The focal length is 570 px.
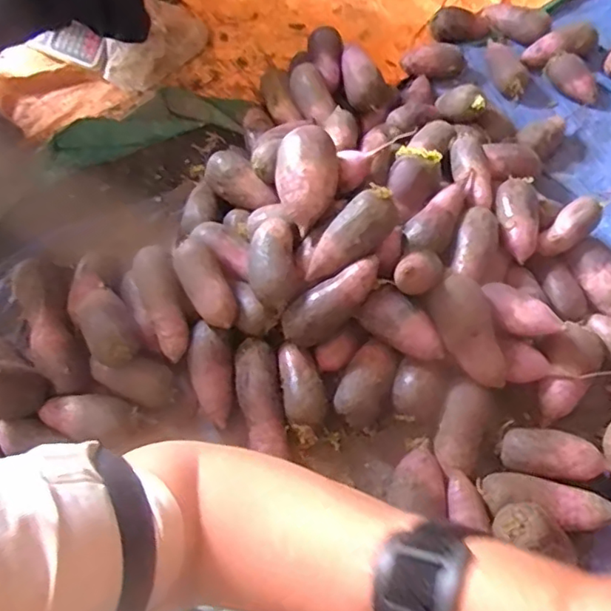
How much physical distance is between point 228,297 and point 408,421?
1.062 feet

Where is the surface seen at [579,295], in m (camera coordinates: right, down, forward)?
(0.442, -0.016, 0.923)

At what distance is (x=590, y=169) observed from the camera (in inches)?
44.03

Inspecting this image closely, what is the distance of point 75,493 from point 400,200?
76.2 cm

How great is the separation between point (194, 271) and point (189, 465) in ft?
1.913

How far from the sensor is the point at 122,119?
118.1 cm

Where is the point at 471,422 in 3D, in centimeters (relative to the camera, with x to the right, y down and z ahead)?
(23.9, 16.8, 82.3)

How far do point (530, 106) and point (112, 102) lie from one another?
0.877 metres

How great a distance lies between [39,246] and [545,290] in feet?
2.870

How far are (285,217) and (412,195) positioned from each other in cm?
21.3

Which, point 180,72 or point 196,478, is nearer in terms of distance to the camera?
point 196,478

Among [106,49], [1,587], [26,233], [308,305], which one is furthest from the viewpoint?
[106,49]

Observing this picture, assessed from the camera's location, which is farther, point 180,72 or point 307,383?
point 180,72

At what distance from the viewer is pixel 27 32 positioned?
3.325 ft

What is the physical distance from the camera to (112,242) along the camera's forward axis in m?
1.033

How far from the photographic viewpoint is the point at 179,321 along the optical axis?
0.858m

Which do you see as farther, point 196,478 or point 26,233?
point 26,233

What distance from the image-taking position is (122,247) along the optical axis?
3.399 ft

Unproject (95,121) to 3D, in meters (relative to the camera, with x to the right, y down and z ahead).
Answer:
(-0.417, -0.366, 1.139)

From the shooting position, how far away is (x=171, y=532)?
26.5cm

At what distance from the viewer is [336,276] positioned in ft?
2.751

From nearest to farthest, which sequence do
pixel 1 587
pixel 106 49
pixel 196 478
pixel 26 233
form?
1. pixel 1 587
2. pixel 196 478
3. pixel 26 233
4. pixel 106 49

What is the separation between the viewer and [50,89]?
1208mm
